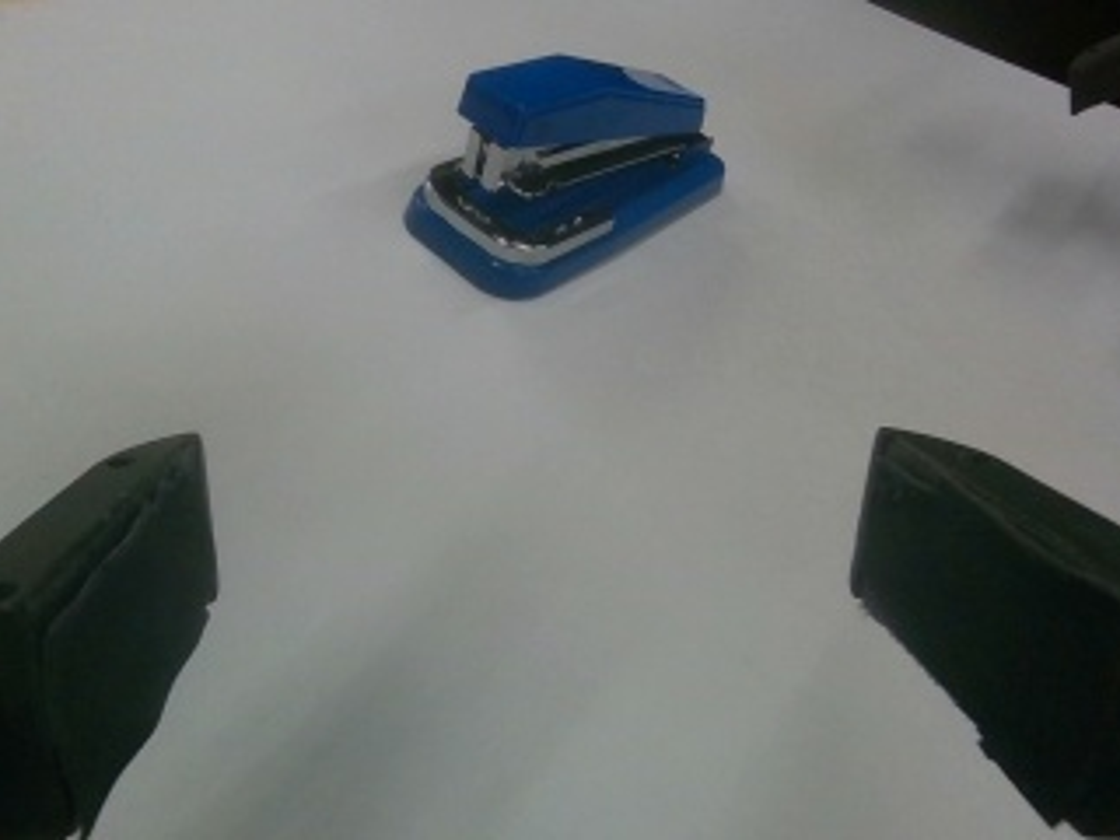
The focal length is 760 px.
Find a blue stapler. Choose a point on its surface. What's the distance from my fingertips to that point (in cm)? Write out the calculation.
Where the fingertips would meet: pixel (523, 470), depth: about 11.4 cm
Blue stapler: pixel (589, 166), depth: about 25.3 cm
Ahead = object depth - fingertip depth = 25.3 - 11.4 = 13.9 cm
Right of the fingertips: about 3.4 cm
Down from the fingertips: about -9.2 cm
Total distance = sqrt(ahead^2 + right^2 + down^2) = sqrt(13.9^2 + 3.4^2 + (-9.2)^2) = 17.0 cm
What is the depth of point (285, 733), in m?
0.146
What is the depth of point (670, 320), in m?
0.248
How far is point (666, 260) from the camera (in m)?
0.271
